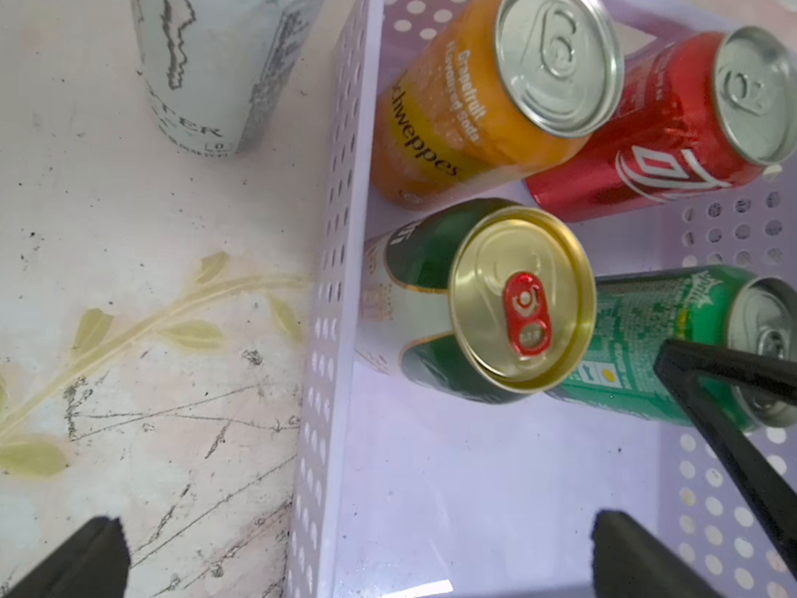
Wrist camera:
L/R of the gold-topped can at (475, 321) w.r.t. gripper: Right
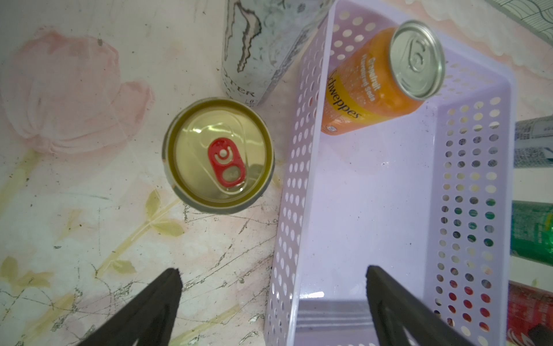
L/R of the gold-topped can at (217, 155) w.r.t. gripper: Left
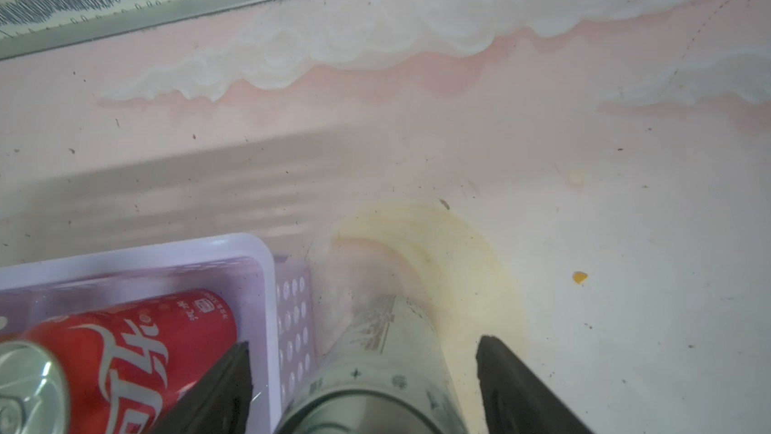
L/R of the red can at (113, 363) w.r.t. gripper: Left
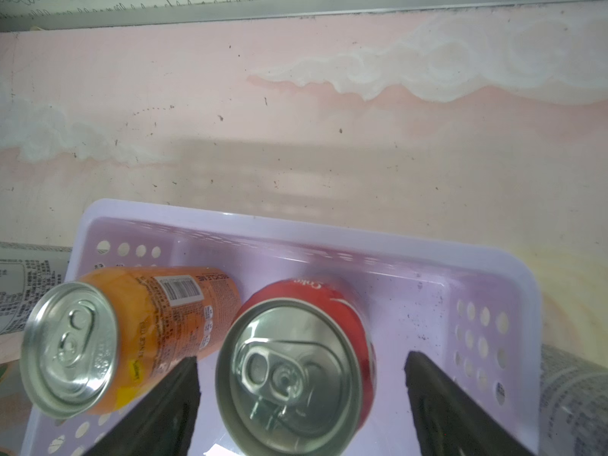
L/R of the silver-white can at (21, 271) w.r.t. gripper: Left
